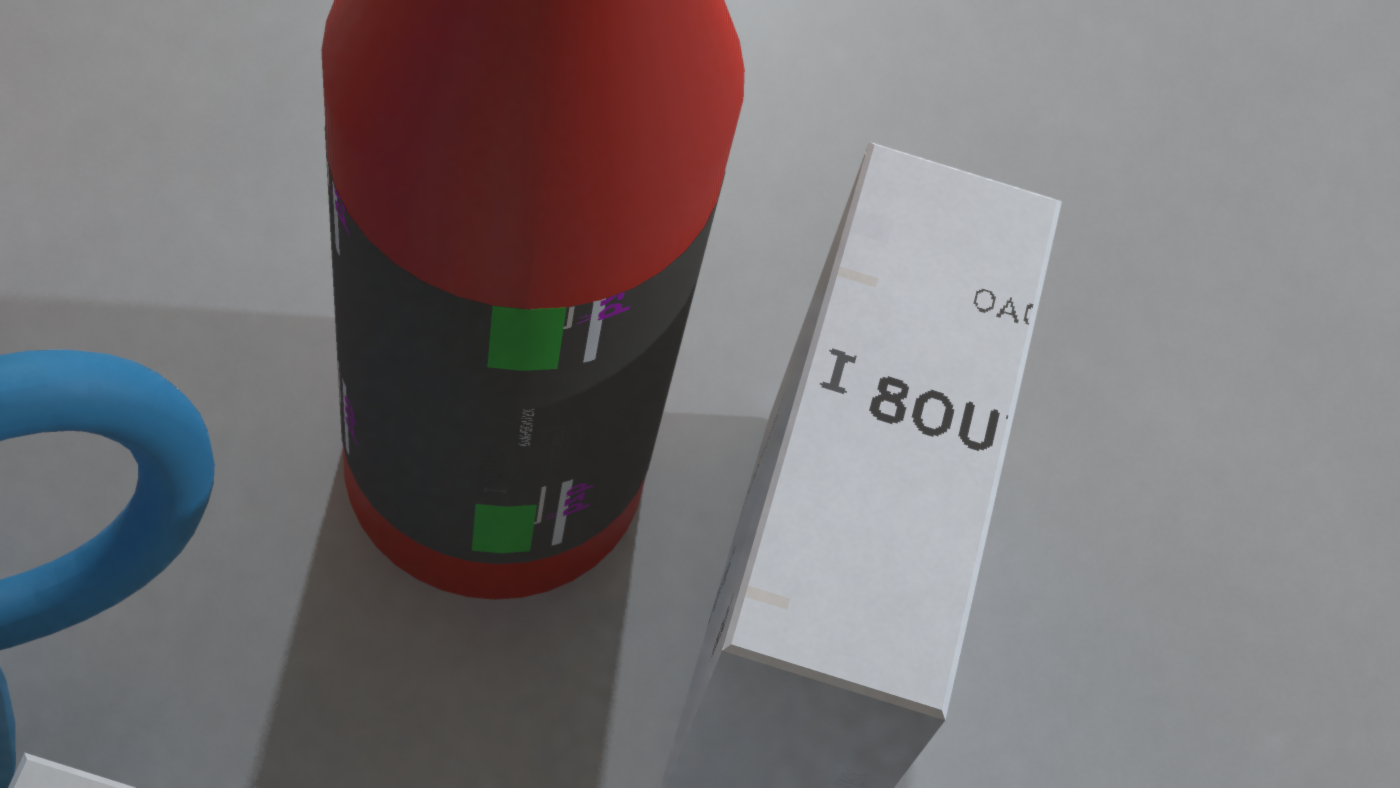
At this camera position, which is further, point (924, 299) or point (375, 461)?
point (375, 461)

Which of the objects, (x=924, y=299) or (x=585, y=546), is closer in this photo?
(x=924, y=299)

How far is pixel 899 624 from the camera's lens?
23.6 centimetres

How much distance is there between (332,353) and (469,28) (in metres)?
0.138

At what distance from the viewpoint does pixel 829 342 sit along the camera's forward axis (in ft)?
0.830

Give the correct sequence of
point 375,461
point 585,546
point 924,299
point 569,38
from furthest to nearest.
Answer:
point 585,546, point 375,461, point 924,299, point 569,38

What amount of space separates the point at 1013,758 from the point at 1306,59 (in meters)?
0.163

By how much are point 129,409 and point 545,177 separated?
0.203ft

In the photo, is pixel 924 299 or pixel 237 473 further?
pixel 237 473

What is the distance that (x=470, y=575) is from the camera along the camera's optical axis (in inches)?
12.25

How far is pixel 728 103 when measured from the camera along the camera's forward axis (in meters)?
0.231

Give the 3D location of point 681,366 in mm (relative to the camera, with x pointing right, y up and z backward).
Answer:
(-3, 5, -344)

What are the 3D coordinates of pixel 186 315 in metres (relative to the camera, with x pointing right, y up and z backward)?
(-0.087, 0.013, -0.336)

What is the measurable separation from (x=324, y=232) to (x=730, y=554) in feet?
0.307

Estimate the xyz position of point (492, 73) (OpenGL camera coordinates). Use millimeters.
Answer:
(-22, 34, -210)

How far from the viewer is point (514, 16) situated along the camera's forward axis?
205 millimetres

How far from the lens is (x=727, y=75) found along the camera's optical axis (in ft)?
0.755

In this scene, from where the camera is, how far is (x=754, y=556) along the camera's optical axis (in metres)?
0.238

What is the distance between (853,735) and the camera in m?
0.244

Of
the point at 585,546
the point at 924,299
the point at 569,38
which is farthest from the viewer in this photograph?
the point at 585,546

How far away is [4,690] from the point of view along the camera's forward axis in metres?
0.296

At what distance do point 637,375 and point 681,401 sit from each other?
0.075 metres

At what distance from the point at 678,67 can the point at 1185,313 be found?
0.173 m
